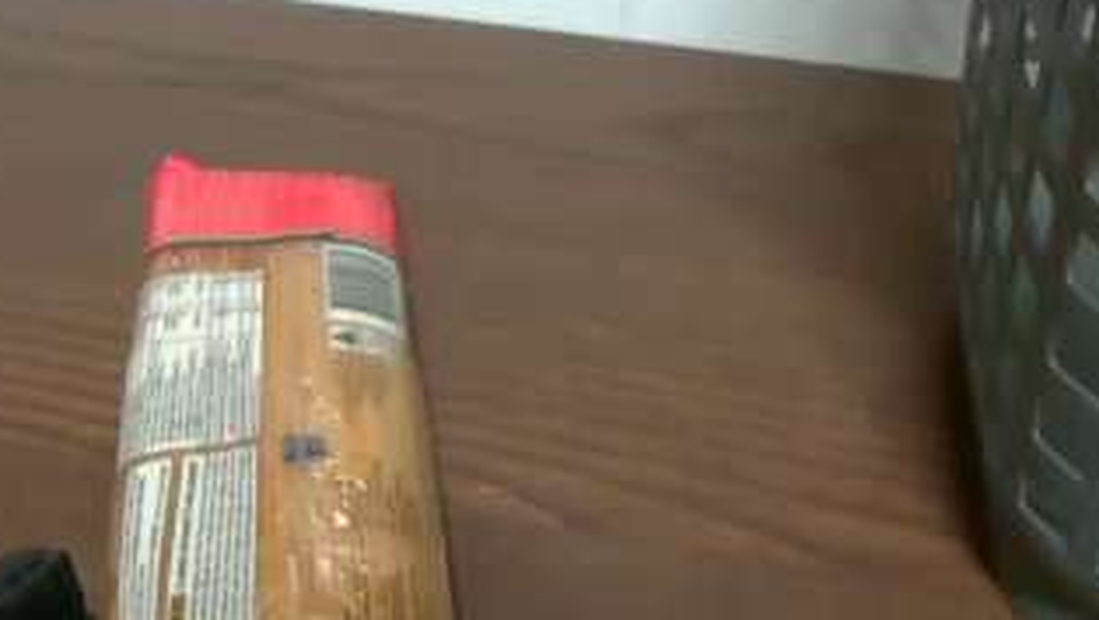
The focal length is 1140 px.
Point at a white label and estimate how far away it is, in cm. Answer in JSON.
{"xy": [194, 366], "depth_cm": 31.6}
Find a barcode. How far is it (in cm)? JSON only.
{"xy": [358, 267], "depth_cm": 37.3}
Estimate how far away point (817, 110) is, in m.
0.574
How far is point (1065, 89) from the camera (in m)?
0.238
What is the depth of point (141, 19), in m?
0.597
